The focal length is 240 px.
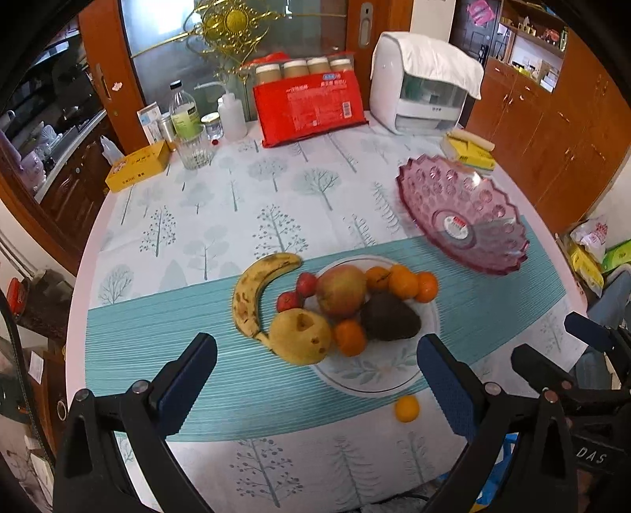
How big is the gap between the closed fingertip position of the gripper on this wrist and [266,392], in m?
0.192

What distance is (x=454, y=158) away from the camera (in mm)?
492

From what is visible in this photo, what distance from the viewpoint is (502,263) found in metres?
0.304

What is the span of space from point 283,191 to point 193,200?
18.6 centimetres

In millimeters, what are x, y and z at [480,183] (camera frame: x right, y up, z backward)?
(351, 177, -399)

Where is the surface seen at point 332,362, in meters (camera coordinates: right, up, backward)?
(0.023, -0.120, -0.289)

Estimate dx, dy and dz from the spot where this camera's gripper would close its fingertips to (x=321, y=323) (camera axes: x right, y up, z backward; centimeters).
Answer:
(0.9, -2.8, -13.6)

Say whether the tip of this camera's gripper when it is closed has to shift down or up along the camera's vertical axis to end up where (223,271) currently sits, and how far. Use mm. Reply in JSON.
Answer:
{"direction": "up", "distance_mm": 28}

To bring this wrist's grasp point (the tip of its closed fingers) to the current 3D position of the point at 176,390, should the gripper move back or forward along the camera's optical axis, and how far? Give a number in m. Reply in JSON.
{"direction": "back", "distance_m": 0.061}

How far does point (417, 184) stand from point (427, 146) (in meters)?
0.254

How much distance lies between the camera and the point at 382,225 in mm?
401

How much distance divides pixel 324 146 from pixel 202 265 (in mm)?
386

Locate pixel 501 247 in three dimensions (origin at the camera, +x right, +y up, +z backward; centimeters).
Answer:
(34.2, 3.6, -34.3)

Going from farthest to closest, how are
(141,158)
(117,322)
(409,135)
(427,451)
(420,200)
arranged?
(409,135)
(141,158)
(420,200)
(117,322)
(427,451)

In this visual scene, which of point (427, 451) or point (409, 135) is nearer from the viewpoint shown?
point (427, 451)

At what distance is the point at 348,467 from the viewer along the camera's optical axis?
0.716 ft

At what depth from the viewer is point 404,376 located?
277mm

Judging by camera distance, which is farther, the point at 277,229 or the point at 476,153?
the point at 476,153

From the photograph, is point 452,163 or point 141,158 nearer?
point 452,163

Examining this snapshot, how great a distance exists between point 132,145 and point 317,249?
705 mm

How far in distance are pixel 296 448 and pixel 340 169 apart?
19.43 inches

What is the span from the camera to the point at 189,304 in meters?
0.325

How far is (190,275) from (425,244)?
1.282ft

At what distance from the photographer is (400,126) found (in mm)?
553

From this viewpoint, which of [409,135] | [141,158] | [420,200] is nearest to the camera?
[420,200]

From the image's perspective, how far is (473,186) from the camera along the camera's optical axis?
409 millimetres

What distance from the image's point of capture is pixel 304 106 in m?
0.466
